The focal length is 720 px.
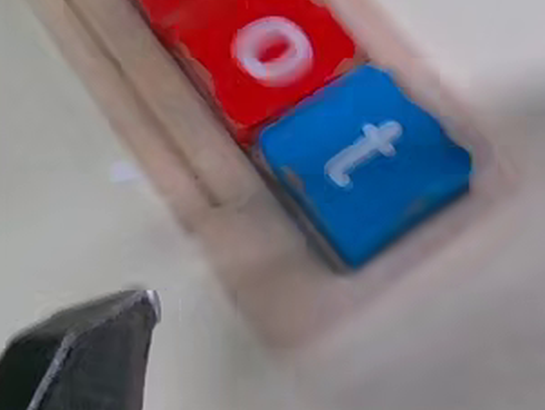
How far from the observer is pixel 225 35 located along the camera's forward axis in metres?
0.160

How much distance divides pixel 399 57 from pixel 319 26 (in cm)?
2.6

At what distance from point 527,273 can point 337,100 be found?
2.14 inches

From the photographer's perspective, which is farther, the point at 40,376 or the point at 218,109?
the point at 218,109

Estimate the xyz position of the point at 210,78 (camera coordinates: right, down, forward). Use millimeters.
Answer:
(-13, -27, 157)

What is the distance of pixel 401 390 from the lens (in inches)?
5.54

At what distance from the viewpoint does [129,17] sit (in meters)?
0.182

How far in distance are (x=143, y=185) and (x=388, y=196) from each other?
0.184 feet

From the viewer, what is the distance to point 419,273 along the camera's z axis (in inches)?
5.92

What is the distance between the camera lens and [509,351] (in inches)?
5.56

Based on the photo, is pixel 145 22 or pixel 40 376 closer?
pixel 40 376

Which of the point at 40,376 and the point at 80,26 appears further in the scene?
the point at 80,26

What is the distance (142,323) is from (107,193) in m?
0.074

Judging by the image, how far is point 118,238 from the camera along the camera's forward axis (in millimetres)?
159

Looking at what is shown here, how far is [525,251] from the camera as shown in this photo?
0.491ft

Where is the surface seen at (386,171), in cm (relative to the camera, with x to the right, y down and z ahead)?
(2.3, -0.7, 14.3)

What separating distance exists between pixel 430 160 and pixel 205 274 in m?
0.053

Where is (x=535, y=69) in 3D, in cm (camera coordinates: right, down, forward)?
(6.3, -3.2, 16.8)

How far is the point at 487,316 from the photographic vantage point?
145 mm

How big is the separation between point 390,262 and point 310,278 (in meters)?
0.018

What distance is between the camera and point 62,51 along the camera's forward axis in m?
0.181
